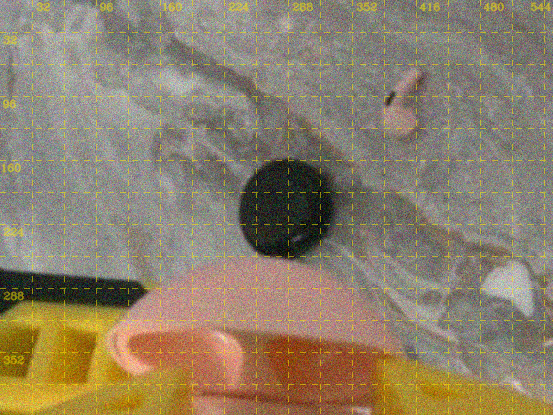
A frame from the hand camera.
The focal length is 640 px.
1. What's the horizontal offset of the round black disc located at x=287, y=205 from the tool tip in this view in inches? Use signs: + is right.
0.2
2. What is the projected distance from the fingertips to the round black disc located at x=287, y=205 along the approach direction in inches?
7.5
